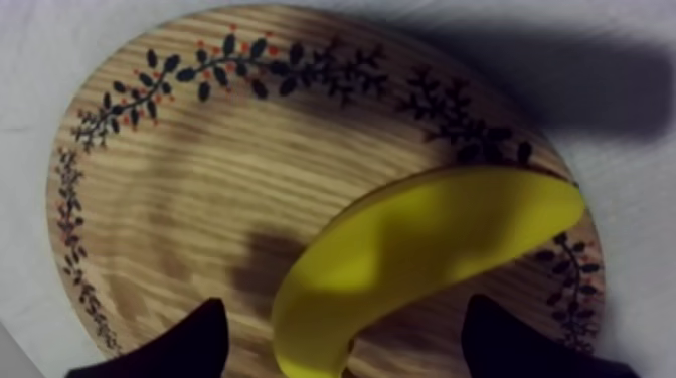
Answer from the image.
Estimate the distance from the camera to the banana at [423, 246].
roughly 142 mm
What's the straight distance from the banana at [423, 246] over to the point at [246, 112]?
roughly 86 mm
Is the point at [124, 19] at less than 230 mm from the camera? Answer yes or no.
yes
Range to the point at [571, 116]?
roughly 128 mm
